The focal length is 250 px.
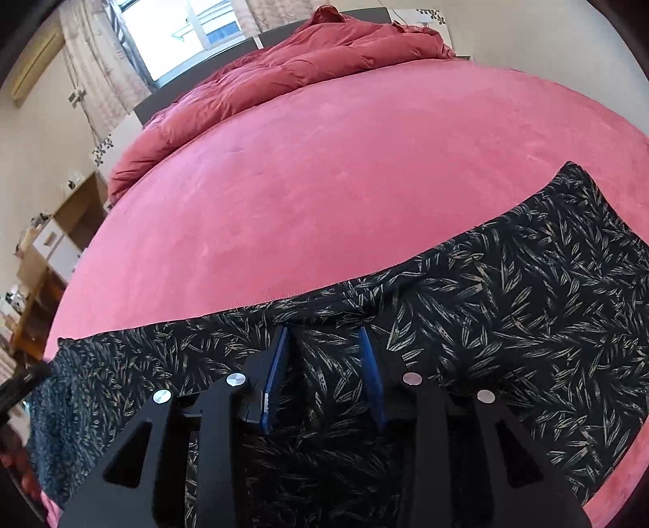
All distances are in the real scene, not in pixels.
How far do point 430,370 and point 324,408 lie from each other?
0.049 m

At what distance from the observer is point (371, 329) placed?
4.37 inches

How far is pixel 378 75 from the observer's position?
568mm

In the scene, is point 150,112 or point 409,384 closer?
point 409,384

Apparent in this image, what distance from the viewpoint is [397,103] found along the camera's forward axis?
1.069ft

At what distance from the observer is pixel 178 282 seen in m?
0.200

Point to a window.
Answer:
(187, 32)

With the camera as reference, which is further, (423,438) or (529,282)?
(529,282)

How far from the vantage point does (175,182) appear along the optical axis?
423 mm

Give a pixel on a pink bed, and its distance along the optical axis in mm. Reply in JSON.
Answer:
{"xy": [345, 182], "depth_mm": 210}

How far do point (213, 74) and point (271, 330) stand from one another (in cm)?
168.3

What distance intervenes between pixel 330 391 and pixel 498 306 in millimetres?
87

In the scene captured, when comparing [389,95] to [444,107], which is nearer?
[444,107]

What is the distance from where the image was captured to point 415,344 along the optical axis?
10.5cm

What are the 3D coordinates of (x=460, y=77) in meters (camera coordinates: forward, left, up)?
(0.403, -0.334, 0.476)

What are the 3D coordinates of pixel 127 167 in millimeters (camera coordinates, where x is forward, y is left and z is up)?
(732, 808, 434)

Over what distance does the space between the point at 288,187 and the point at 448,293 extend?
0.185 meters

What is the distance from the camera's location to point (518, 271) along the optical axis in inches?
3.81

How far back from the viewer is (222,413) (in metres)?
0.060
